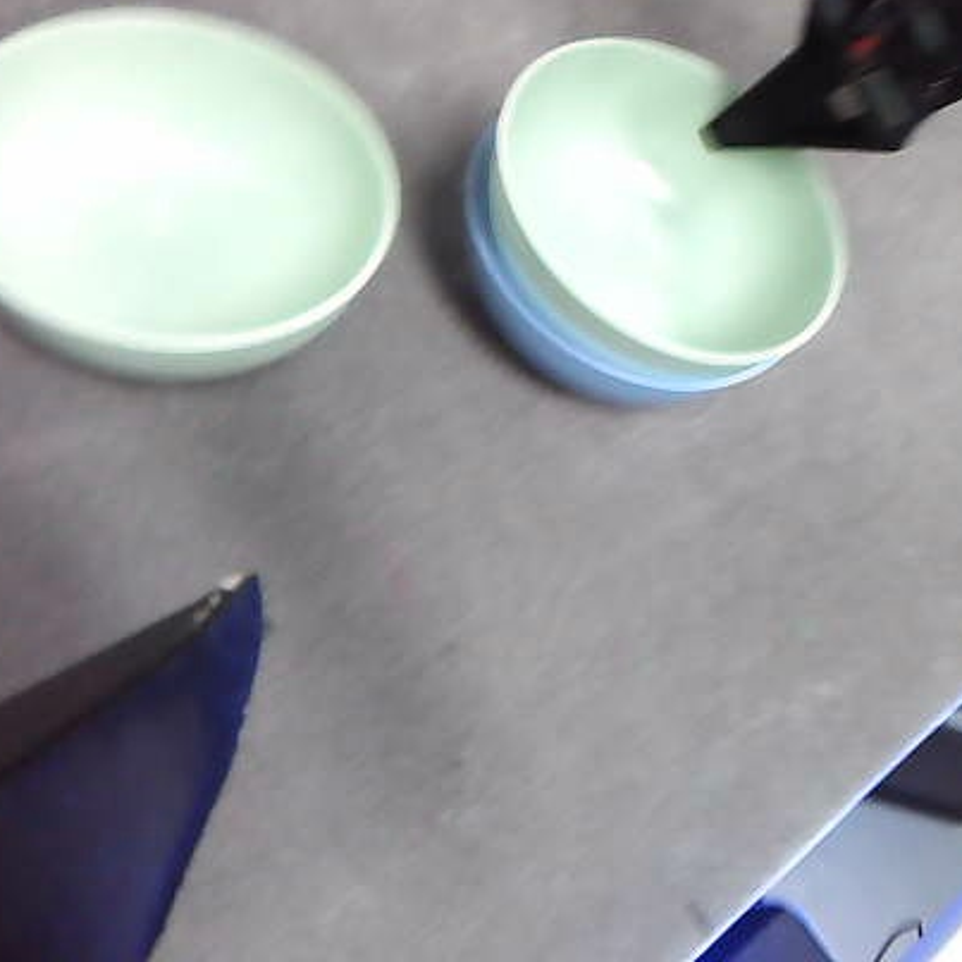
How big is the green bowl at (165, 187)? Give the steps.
Real size ~ 13.8 cm
Edges: (12, 37), (312, 337)
Size in pixels = sqrt((312 - 12)**2 + (337 - 37)**2) = 424 px
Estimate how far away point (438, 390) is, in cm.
40.6
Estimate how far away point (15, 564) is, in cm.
32.2
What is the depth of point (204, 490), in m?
0.355
